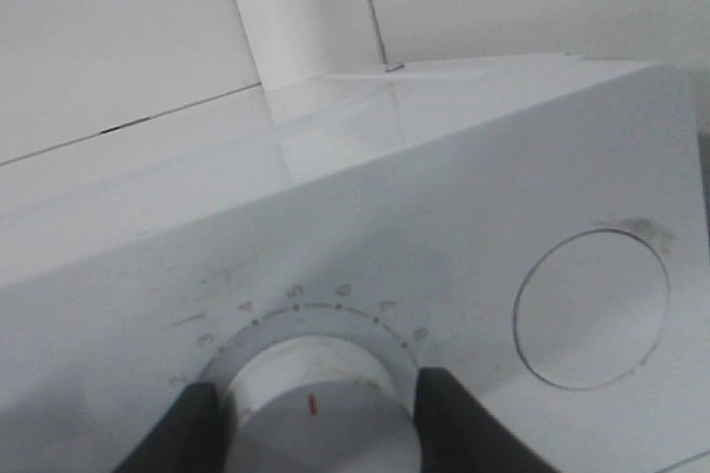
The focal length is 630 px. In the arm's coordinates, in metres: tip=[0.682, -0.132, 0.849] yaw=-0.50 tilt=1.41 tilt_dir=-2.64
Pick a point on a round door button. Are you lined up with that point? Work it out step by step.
Round door button: pixel (593, 309)
Where the gripper would land if lowered straight down: (305, 426)
Gap right in the picture: about -0.006 m (measured in the arm's xy plane; from this camera angle, the point appears right of the landing spot)
Gap up in the picture: about -0.008 m (measured in the arm's xy plane; from this camera angle, the point appears above the landing spot)
Picture right, in the arm's axes = (cos(yaw), sin(yaw)) = (cos(-0.50), sin(-0.50)) = (0.878, -0.479)
Picture up, in the arm's axes = (-sin(yaw), cos(yaw)) = (0.479, 0.878)
Move = gap right * picture right + gap up * picture up = -0.006 * (0.878, -0.479) + (-0.008) * (0.479, 0.878) = (-0.009, -0.004) m
New position = tip + move = (0.682, -0.132) + (-0.009, -0.004) = (0.673, -0.136) m
Distance to move = sqrt((-0.009)^2 + (-0.004)^2) = 0.010 m
Lined up (within 0.02 m)? 0.010 < 0.02, so yes
